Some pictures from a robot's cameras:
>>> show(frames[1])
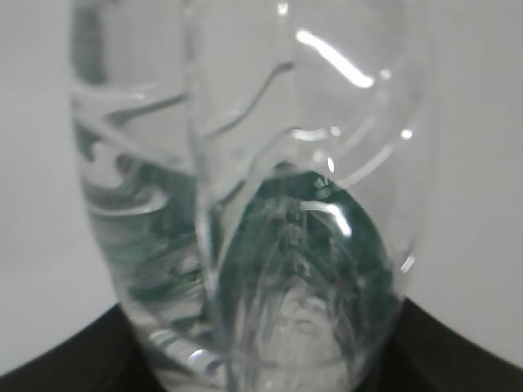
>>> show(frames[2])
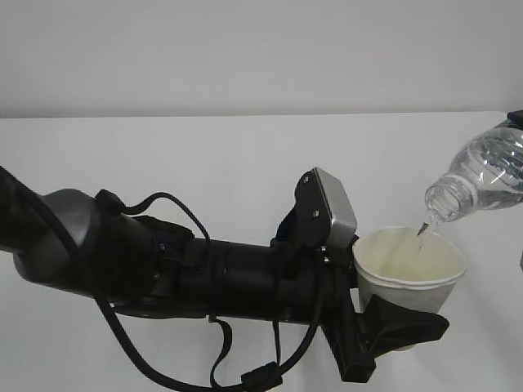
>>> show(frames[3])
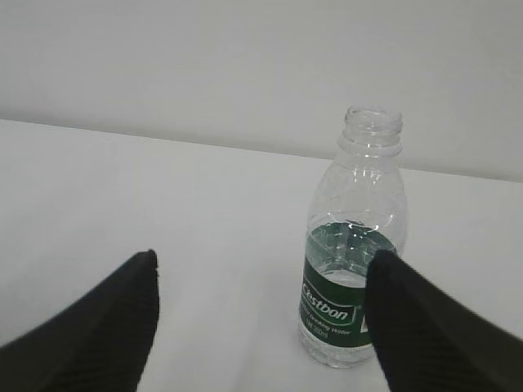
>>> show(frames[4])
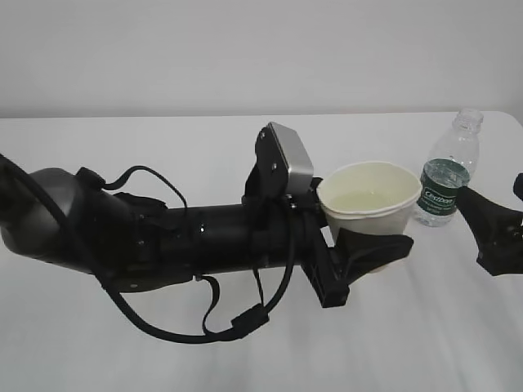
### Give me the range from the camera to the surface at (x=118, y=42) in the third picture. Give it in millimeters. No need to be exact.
The surface at (x=118, y=42) in the third picture sits 513 mm from the camera.

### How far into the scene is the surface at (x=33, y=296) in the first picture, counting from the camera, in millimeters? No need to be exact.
Along the camera's viewing axis, the surface at (x=33, y=296) in the first picture is 245 mm out.

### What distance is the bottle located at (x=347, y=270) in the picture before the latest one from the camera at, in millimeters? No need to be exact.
The estimated depth of the bottle located at (x=347, y=270) in the picture before the latest one from the camera is 223 mm.

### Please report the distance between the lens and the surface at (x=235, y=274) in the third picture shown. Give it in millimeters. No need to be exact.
From where the picture was taken, the surface at (x=235, y=274) in the third picture shown is about 342 mm away.

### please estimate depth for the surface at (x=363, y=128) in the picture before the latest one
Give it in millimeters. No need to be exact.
Along the camera's viewing axis, the surface at (x=363, y=128) in the picture before the latest one is 200 mm out.

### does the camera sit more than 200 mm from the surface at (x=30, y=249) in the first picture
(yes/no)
Yes

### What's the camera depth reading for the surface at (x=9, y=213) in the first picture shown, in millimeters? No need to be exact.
The camera depth at the surface at (x=9, y=213) in the first picture shown is 226 mm.

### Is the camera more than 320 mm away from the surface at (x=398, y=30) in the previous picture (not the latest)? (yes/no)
Yes

